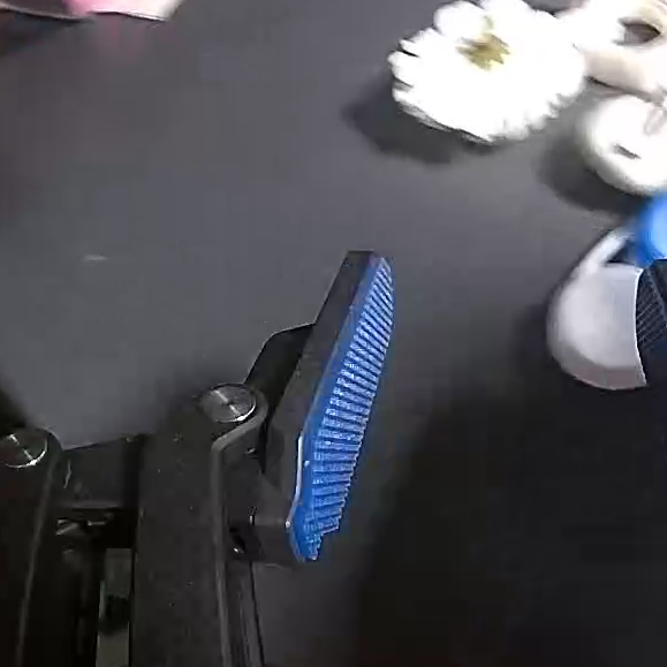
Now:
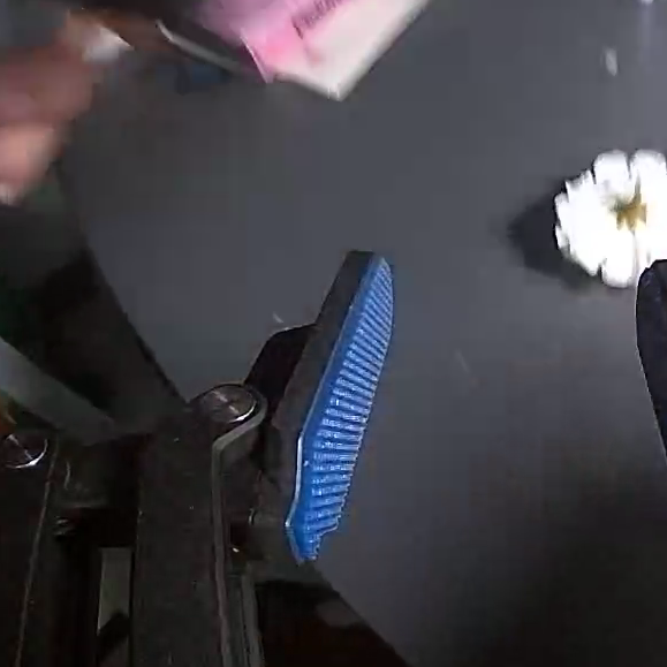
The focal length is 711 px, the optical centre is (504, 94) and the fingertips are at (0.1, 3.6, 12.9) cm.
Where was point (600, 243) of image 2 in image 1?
[453, 94]
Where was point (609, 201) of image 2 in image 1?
[458, 45]
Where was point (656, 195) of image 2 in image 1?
[514, 33]
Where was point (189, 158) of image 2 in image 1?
[9, 112]
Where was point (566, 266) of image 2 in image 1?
[418, 132]
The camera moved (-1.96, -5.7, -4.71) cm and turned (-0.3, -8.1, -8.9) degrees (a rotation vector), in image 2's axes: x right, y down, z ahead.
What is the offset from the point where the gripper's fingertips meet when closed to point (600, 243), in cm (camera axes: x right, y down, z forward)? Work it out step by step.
Match in image 1: (453, 94)
Lens distortion: small
Corrected for the turn = (453, 94) rotated by (0.3, 8.1, 8.9) degrees = (554, 90)
Parallax in y = 90 - 243 = -153 px
Pixels from centre = 90 - 94 = -4 px
Depth = (focal length * move down - pixels from centre * move ahead) / parallax = (711 * (-5.7) - (-4) * (-4.71)) / (-153) = (-4052.7 - 18.84) / (-153) = -4071.54 / (-153) = 26.6 cm
Right of the camera: about 3.7 cm
Down from the camera: about 5.7 cm
Offset = (right, down, depth) - fingertips = (3.7, 5.7, 26.6) - (0.1, 3.6, 12.9) = (3.6, 2.1, 13.7) cm
Would closing now pinch that exact spot? no
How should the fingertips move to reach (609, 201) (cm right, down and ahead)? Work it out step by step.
Match in image 1: (458, 45)
Lens distortion: small
Corrected for the turn = (458, 45) rotated by (0.3, 8.1, 8.9) degrees = (567, 42)
Parallax in y = 42 - 201 = -159 px
Pixels from centre = 42 - 94 = -52 px
Depth = (focal length * move down - pixels from centre * move ahead) / parallax = (711 * (-5.7) - (-52) * (-4.71)) / (-159) = (-4052.7 - 244.92) / (-159) = -4297.62 / (-159) = 27.0 cm
Right of the camera = (x - centre x) * depth / focal length = (609 - 504) * 27.0 / 711 = 4.0 cm
Down from the camera = (y - centre y) * depth / focal length = (201 - 94) * 27.0 / 711 = 4.1 cm
Offset = (right, down, depth) - fingertips = (4.0, 4.1, 27.0) - (0.1, 3.6, 12.9) = (3.9, 0.5, 14.1) cm
Would closing now pinch that exact spot? no
